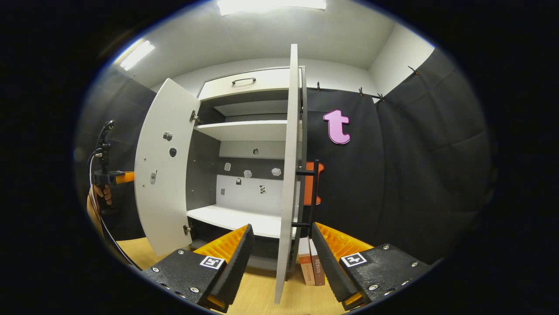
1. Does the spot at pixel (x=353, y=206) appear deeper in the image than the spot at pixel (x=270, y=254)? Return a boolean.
True
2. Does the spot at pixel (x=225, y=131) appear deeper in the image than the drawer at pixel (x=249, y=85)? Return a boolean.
True
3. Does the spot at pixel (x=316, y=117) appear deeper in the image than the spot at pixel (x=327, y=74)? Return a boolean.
False
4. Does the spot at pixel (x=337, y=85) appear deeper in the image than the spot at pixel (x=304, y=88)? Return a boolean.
True
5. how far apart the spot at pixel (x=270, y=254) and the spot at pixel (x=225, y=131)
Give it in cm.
I'd say 73.3 cm.
